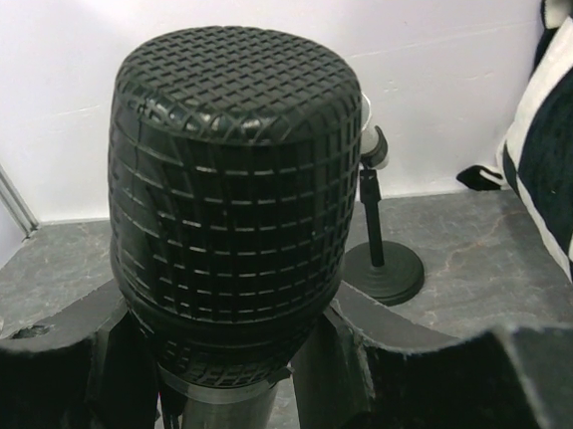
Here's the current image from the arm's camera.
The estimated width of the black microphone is 4.0 centimetres.
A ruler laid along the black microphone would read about 7.1 centimetres.
